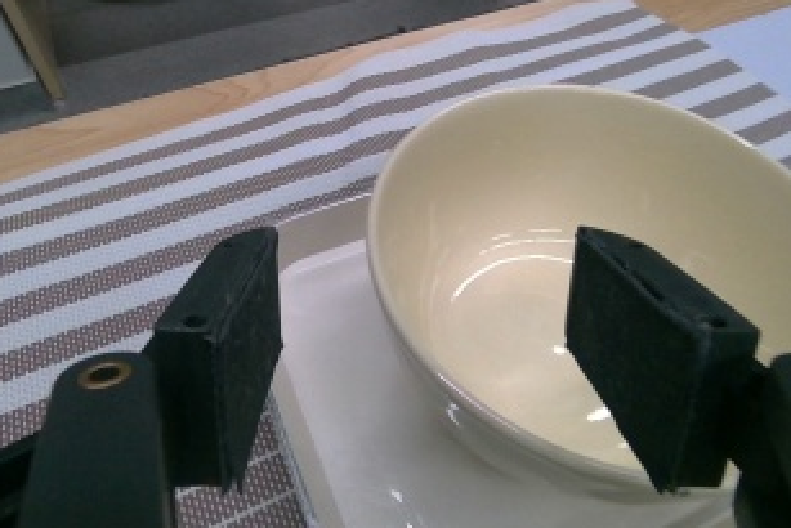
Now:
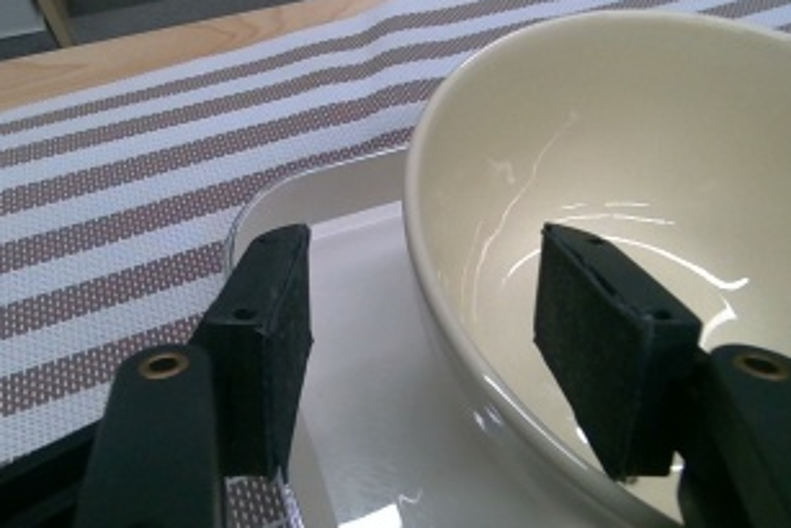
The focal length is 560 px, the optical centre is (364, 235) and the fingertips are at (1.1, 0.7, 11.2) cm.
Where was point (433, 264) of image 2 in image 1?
[391, 287]
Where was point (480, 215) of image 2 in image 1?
[431, 244]
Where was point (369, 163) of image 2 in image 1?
[343, 207]
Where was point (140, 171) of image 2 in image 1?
[147, 223]
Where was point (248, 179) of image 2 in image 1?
[238, 225]
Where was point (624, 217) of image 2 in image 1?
[551, 242]
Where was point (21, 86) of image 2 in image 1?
[45, 149]
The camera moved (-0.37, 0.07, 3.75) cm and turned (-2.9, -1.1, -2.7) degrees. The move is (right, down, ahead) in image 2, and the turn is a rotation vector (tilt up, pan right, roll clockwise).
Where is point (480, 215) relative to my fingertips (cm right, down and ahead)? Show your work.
Match in image 1: (431, 244)
Lens distortion: small
Corrected for the turn = (431, 244) rotated by (2.9, 1.1, 2.7) degrees = (442, 219)
Disparity in x = 442 - 480 = -38 px
Pixels from centre = 442 - 364 = 78 px
Depth = (focal length × move right - pixels from centre × move ahead) / disparity = (560 × (-0.37) - 78 × 3.75) / (-38) = (-207.2 - 292.5) / (-38) = -499.7 / (-38) = 13.2 cm
Right of the camera = (x - centre x) × depth / focal length = (480 - 364) × 13.2 / 560 = 2.7 cm
Down from the camera = (y - centre y) × depth / focal length = (215 - 235) × 13.2 / 560 = -0.5 cm
Offset = (right, down, depth) - fingertips = (2.7, -0.5, 13.2) - (1.1, 0.7, 11.2) = (1.6, -1.2, 2.0) cm
Between the fingers? no
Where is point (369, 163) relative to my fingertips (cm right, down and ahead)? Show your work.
Match in image 1: (343, 207)
Lens distortion: small
Corrected for the turn = (343, 207) rotated by (2.9, 1.1, 2.7) degrees = (356, 178)
Disparity in y = 178 - 163 = 15 px
Pixels from centre = 178 - 235 = -57 px
Depth = (focal length × move down - pixels from centre × move ahead) / disparity = (560 × 0.07 - (-57) × 3.75) / 15 = (39.2 - (-213.75)) / 15 = 252.95 / 15 = 16.9 cm
Right of the camera = (x - centre x) × depth / focal length = (369 - 364) × 16.9 / 560 = 0.2 cm
Down from the camera = (y - centre y) × depth / focal length = (163 - 235) × 16.9 / 560 = -2.2 cm
Offset = (right, down, depth) - fingertips = (0.2, -2.2, 16.9) - (1.1, 0.7, 11.2) = (-0.9, -2.9, 5.7) cm
Between the fingers? no
